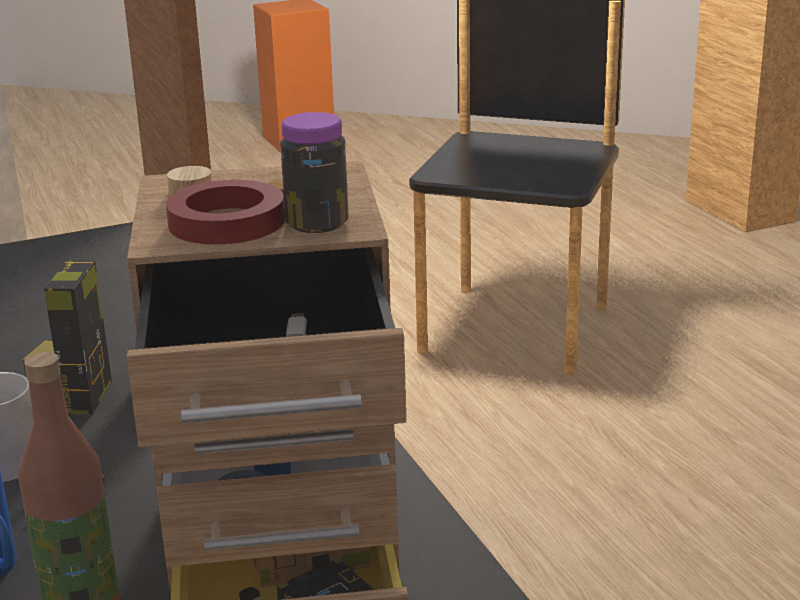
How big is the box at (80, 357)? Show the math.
Actual size ~ 20.4 cm
Endpoints: (67, 261), (89, 414)
Size in pixels = sqrt((89 - 67)**2 + (414 - 261)**2) = 155 px
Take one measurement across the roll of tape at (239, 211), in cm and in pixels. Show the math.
Actual size ~ 10.9 cm
Endpoints: (167, 216), (283, 208)
Size in pixels = sqrt((283 - 167)**2 + (216 - 208)**2) = 116 px
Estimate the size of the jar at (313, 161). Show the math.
Actual size ~ 11.3 cm
Endpoints: (311, 112), (316, 232)
Size in pixels = sqrt((316 - 311)**2 + (232 - 112)**2) = 120 px
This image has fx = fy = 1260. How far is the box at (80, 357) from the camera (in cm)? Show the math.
Depth = focal length * actual size / size in pixels = 1260 * 20.4 / 155 = 165.8 cm
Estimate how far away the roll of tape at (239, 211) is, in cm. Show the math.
Depth = focal length * actual size / size in pixels = 1260 * 10.9 / 116 = 118.4 cm
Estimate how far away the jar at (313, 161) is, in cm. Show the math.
Depth = focal length * actual size / size in pixels = 1260 * 11.3 / 120 = 118.7 cm
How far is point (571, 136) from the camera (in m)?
4.754
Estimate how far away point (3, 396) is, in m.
1.571
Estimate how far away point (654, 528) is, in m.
2.480
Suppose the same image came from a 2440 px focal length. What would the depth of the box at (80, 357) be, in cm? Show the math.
Depth = focal length * actual size / size in pixels = 2440 * 20.4 / 155 = 321.1 cm
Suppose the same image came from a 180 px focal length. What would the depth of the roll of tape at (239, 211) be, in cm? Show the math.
Depth = focal length * actual size / size in pixels = 180 * 10.9 / 116 = 16.9 cm
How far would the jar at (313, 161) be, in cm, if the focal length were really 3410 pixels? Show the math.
Depth = focal length * actual size / size in pixels = 3410 * 11.3 / 120 = 321.1 cm
